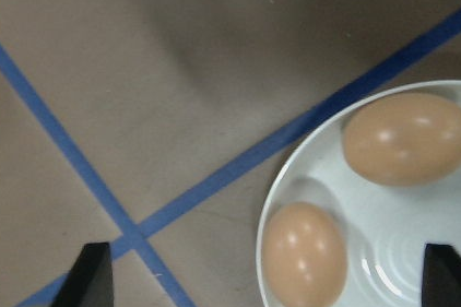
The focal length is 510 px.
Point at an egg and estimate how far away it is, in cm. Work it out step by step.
Position in the image: (304, 252)
Opposite edges: (262, 258), (345, 258)
Apparent span = 345 − 262 = 83 px
Physical span ≈ 4.7 cm
Depth = focal length × physical span ÷ apparent span = 510 × 4.7 ÷ 83 = 28.9 cm
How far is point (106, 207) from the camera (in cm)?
31.7
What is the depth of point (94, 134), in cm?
31.2
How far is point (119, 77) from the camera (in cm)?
30.4
